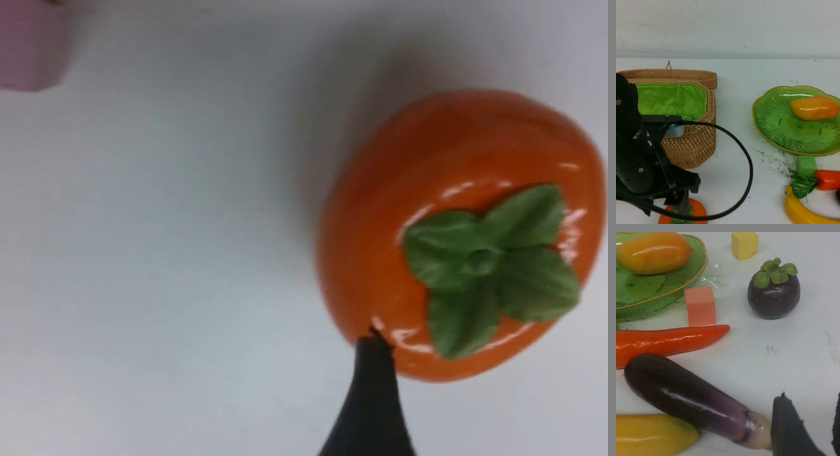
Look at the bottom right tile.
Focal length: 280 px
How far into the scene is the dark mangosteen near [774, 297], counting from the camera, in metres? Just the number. 0.327
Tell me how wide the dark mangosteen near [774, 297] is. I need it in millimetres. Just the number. 63
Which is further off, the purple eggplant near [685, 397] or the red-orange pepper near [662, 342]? red-orange pepper
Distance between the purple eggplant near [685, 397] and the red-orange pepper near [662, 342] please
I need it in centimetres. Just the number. 9.2
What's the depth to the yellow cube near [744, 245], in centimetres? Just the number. 46.5
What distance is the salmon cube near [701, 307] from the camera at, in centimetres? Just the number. 34.0
